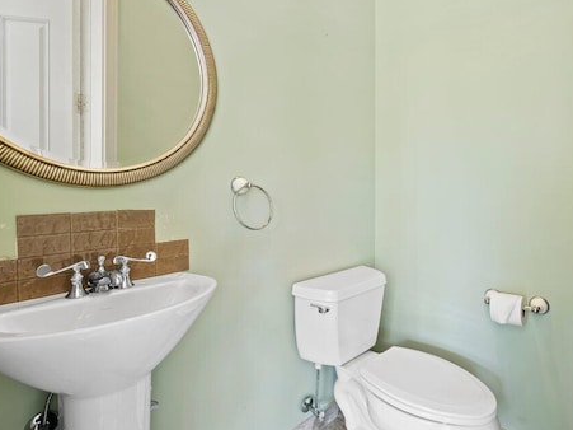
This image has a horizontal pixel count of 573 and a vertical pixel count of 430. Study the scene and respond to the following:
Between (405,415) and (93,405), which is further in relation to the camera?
(405,415)

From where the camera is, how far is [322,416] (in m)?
1.65

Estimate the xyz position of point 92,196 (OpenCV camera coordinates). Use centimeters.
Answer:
(-54, -6, 104)

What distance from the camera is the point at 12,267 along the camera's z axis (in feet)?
3.05

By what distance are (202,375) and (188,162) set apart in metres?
0.75

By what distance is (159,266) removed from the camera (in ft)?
3.78

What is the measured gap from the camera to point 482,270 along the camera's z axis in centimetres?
147

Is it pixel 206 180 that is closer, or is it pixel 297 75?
pixel 206 180

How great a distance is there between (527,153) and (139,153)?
1.47 metres

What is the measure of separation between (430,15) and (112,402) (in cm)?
194

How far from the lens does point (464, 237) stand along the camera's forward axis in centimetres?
152

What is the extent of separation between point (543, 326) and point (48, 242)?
1735mm

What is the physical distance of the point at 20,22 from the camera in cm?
93

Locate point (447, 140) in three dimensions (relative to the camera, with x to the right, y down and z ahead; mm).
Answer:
(779, -359, 1542)

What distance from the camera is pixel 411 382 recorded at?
48.9 inches

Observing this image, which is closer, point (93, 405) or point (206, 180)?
point (93, 405)

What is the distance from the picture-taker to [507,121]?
1.35m

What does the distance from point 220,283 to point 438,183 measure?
109cm

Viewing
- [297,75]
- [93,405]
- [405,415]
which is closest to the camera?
[93,405]

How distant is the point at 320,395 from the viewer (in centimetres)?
169

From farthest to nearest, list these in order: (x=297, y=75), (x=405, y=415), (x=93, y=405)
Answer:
1. (x=297, y=75)
2. (x=405, y=415)
3. (x=93, y=405)

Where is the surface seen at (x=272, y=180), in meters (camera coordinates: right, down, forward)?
(-0.05, -0.15, 1.43)

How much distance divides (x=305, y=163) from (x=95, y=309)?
37.2 inches
